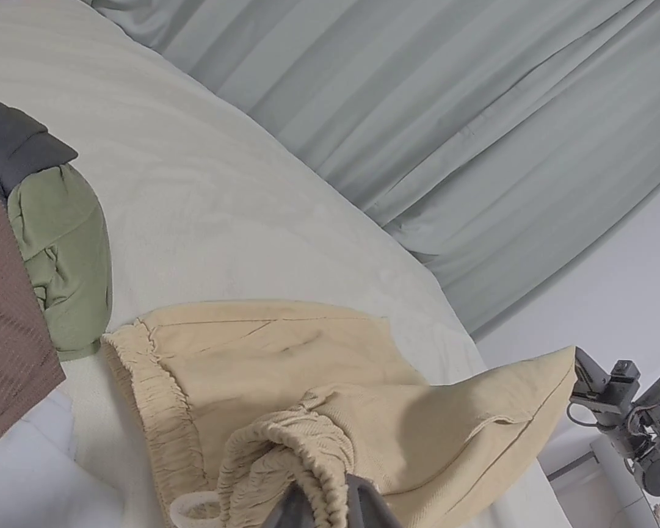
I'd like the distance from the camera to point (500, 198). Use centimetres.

148.4 centimetres

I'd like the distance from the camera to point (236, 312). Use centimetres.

27.6 centimetres

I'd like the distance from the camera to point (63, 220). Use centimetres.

16.6 centimetres

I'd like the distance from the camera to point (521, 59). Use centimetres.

107.4 centimetres

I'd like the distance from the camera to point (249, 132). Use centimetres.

87.4 centimetres

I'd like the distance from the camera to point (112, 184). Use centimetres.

28.1 centimetres

